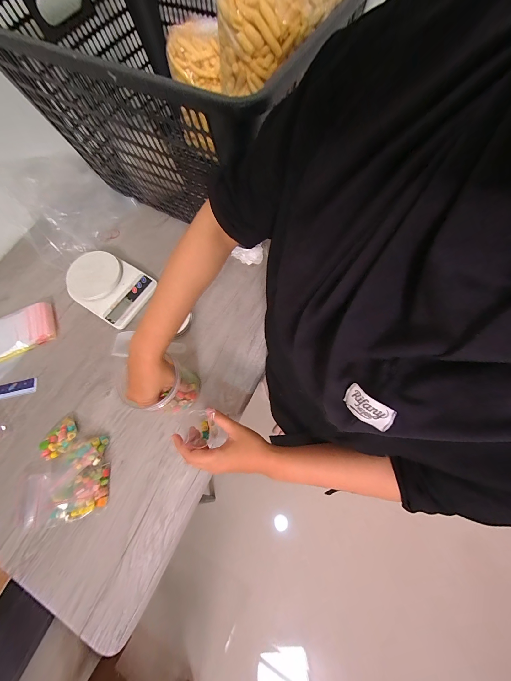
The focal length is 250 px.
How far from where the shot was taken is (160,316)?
319 mm

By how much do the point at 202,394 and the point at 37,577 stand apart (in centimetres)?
36.8

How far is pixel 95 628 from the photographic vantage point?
0.367 metres

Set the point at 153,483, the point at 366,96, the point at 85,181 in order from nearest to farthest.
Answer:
the point at 366,96
the point at 153,483
the point at 85,181

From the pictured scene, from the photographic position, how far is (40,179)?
1.938ft

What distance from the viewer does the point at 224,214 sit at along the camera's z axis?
0.946ft

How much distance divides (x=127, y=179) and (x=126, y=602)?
0.758 metres

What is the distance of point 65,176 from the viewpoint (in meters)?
0.614

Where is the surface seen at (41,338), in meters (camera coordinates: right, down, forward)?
(-0.442, -0.004, 0.513)

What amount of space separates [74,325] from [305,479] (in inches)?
21.43

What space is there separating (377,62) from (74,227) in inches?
25.85

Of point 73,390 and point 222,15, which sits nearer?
point 222,15

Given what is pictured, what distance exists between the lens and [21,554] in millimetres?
404

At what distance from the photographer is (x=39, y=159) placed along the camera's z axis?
1.848 ft

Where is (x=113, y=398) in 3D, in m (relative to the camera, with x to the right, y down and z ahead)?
(-0.271, 0.110, 0.475)

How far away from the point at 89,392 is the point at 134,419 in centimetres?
11.2

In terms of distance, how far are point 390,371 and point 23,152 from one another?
2.696 ft

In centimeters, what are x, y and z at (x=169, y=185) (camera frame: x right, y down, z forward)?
(-16.0, -28.7, 46.0)

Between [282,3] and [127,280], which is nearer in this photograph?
[282,3]

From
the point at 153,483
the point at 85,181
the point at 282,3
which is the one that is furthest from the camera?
the point at 85,181

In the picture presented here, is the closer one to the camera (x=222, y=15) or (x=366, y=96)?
(x=366, y=96)

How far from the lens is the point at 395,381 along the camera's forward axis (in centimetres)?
18.3

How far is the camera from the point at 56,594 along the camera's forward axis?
37.7 cm
